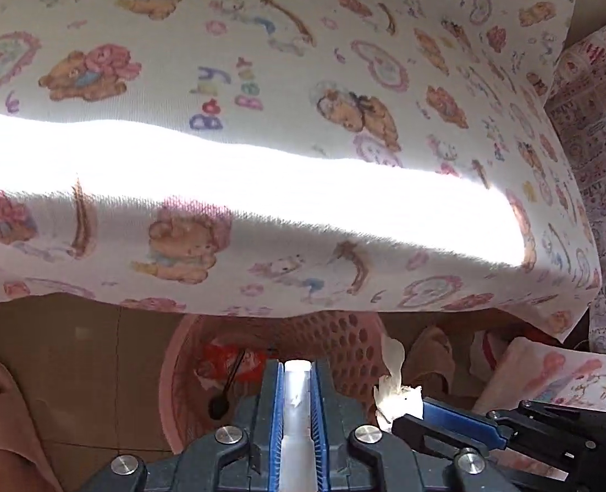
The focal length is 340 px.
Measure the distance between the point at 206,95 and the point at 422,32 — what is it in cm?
18.8

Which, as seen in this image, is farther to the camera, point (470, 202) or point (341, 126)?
point (470, 202)

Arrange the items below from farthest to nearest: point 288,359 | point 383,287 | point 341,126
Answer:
point 288,359
point 383,287
point 341,126

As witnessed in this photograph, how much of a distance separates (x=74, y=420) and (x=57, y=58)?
473 mm

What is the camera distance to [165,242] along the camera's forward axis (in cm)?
9.3

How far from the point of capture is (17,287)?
0.185 m

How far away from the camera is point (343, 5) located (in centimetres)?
16.3

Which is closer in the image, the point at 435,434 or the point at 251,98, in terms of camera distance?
the point at 251,98

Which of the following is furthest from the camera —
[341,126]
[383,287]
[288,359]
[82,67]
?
[288,359]

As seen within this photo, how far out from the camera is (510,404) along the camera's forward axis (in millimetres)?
315

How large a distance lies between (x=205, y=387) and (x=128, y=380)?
114 mm

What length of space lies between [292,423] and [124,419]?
0.423 metres

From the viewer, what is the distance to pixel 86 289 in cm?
11.7

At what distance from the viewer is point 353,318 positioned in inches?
14.40

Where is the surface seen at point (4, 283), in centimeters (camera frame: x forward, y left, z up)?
(17.4, 21.8, -2.0)

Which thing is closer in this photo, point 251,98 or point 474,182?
point 251,98

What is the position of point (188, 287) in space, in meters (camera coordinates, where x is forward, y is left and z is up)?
(0.120, 0.042, -0.015)

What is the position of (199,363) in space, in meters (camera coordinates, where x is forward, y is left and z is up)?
(0.434, 0.145, -0.161)

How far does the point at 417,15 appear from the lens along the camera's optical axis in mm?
211

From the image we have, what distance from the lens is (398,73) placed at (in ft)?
0.507

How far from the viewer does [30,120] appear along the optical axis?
0.233ft

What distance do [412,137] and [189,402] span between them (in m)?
0.412

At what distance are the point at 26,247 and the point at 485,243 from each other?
178mm
